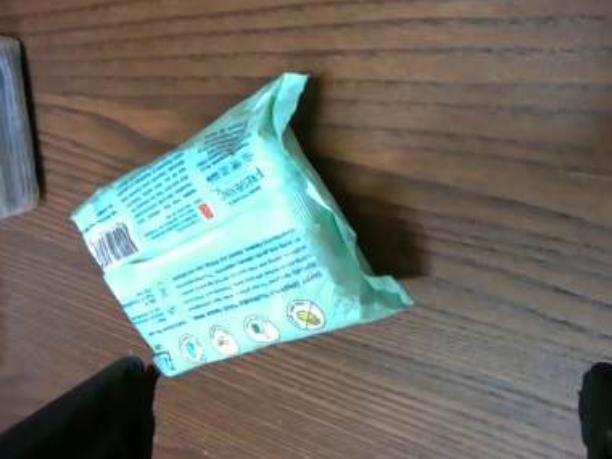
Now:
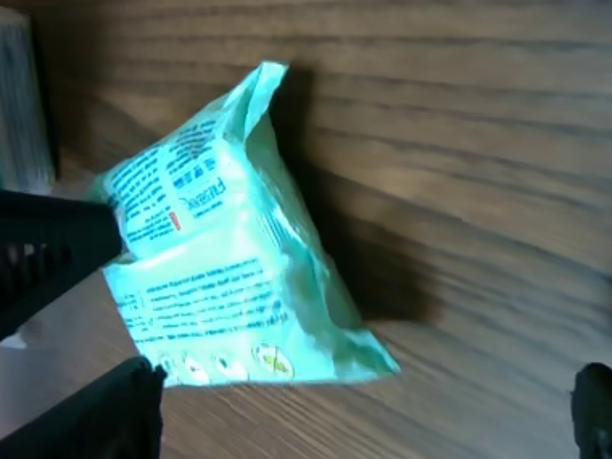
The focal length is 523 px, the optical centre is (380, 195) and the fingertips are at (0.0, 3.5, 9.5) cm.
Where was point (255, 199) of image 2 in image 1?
[290, 181]
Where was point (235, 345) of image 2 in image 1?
[270, 309]
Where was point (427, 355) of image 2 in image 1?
[421, 299]
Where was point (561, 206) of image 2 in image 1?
[525, 167]
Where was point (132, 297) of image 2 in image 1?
[148, 291]
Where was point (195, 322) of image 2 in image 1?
[230, 295]
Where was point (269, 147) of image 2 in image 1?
[294, 140]
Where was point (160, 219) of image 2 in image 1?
[184, 213]
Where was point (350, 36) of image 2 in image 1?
[354, 49]
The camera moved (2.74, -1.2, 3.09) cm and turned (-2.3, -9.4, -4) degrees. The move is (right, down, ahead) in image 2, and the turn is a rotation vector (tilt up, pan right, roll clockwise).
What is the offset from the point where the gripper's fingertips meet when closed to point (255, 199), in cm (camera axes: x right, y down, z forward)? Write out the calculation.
Same point in image 1: (290, 181)
Lens distortion: small
With the camera's turn undone = (290, 181) rotated by (2.3, 9.4, 4) degrees = (378, 157)
Parallax in x = 378 - 255 = 123 px
Pixels from centre = 378 - 380 = -2 px
Depth = (focal length · move right - pixels from centre · move ahead) / parallax = (523 · 2.74 - (-2) · 3.09) / 123 = (1433.02 - (-6.18)) / 123 = 1439.2 / 123 = 11.7 cm
Right of the camera = (x - centre x) · depth / focal length = (255 - 380) · 11.7 / 523 = -2.8 cm
Down from the camera = (y - centre y) · depth / focal length = (199 - 195) · 11.7 / 523 = 0.1 cm
Offset = (right, down, depth) - fingertips = (-2.8, 0.1, 11.7) - (0.0, 3.5, 9.5) = (-2.8, -3.4, 2.2) cm
Is that point where the fingertips would close? no
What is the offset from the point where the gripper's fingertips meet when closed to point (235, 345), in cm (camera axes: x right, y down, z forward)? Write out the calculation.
Same point in image 1: (270, 309)
Lens distortion: small
With the camera's turn undone = (270, 309) rotated by (2.3, 9.4, 4) degrees = (351, 280)
Parallax in x = 351 - 235 = 116 px
Pixels from centre = 351 - 380 = -29 px
Depth = (focal length · move right - pixels from centre · move ahead) / parallax = (523 · 2.74 - (-29) · 3.09) / 116 = (1433.02 - (-89.61)) / 116 = 1522.63 / 116 = 13.1 cm
Right of the camera = (x - centre x) · depth / focal length = (235 - 380) · 13.1 / 523 = -3.6 cm
Down from the camera = (y - centre y) · depth / focal length = (345 - 195) · 13.1 / 523 = 3.8 cm
Offset = (right, down, depth) - fingertips = (-3.6, 3.8, 13.1) - (0.0, 3.5, 9.5) = (-3.6, 0.3, 3.6) cm
Is that point where the fingertips would close? no
